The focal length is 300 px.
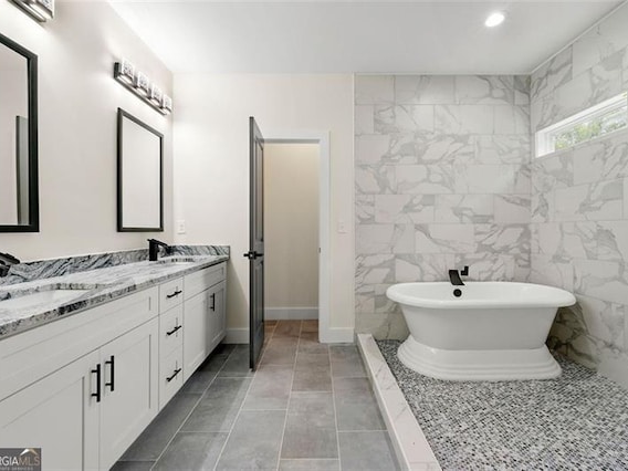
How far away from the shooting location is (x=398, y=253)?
2.92 m

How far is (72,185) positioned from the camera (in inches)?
70.5

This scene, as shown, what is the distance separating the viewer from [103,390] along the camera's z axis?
1228mm

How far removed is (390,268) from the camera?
2.93m

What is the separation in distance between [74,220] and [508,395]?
291 cm

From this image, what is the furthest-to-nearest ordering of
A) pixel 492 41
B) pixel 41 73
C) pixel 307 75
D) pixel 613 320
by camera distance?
pixel 307 75 > pixel 492 41 > pixel 613 320 > pixel 41 73

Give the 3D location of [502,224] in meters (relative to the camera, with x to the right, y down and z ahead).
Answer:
(1.89, -0.11, 2.88)

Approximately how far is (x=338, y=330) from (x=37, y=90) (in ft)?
9.04

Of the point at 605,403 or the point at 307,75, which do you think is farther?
the point at 307,75

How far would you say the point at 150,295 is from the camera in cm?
160

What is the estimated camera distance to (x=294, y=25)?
2246 mm

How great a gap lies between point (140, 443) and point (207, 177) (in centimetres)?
220

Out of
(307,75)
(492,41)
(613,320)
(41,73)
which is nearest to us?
(41,73)

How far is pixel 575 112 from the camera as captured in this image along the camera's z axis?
2.33 metres

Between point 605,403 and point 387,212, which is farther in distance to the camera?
point 387,212

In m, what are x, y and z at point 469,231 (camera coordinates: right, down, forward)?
(1.56, -0.04, 2.89)

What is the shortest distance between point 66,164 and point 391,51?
2529mm

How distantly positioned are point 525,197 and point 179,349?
3.30m

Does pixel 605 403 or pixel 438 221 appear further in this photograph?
pixel 438 221

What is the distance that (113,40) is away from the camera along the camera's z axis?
2.14 m

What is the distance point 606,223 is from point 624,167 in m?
0.40

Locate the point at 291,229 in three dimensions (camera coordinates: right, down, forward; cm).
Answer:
(-29, -8, 391)

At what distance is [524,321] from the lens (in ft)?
6.83
